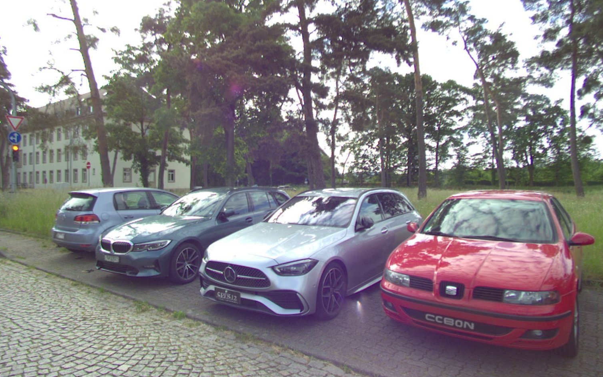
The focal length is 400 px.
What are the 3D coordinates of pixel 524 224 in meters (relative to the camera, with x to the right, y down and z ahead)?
(3.19, 0.49, 6.08)

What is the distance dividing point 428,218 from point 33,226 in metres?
10.9

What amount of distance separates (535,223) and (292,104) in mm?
8301

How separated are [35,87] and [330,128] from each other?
18.2m

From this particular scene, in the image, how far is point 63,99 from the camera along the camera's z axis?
25790 millimetres

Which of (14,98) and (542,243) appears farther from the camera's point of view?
(14,98)

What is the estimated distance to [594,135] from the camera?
45.5 meters

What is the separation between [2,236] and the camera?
10584 millimetres

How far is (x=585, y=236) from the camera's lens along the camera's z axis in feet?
14.3

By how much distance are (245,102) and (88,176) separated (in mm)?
41995

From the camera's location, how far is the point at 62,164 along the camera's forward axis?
63.2 metres

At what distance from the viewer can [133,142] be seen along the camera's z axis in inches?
1341

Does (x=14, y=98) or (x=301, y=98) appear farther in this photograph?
(x=14, y=98)

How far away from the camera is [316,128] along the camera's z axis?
1280cm

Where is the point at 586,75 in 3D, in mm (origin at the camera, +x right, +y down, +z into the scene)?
(24728, -9598, 36983)

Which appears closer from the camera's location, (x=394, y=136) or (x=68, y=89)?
(x=68, y=89)

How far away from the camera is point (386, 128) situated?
4985 cm

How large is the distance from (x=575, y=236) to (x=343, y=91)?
10307 millimetres

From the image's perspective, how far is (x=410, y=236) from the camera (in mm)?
4812

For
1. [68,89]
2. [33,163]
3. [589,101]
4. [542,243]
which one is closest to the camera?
[542,243]

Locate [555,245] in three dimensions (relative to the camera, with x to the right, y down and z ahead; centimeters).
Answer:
(242, 52, 409)

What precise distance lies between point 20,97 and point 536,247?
44138mm

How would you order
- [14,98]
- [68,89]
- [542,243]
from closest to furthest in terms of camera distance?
[542,243] → [68,89] → [14,98]
